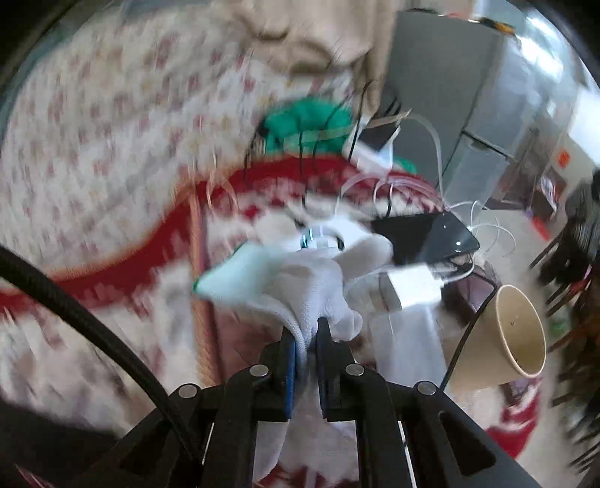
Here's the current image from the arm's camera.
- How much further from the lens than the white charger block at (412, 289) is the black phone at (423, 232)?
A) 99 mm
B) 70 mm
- B
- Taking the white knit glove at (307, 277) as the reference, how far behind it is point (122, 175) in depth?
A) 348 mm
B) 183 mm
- B
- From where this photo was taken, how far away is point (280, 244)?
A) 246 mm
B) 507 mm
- A
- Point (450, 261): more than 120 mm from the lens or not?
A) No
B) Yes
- B
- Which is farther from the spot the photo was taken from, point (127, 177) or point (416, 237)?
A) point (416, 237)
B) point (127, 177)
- B
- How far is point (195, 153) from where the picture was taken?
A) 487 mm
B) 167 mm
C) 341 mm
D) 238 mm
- C
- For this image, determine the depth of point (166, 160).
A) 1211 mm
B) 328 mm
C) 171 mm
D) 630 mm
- B
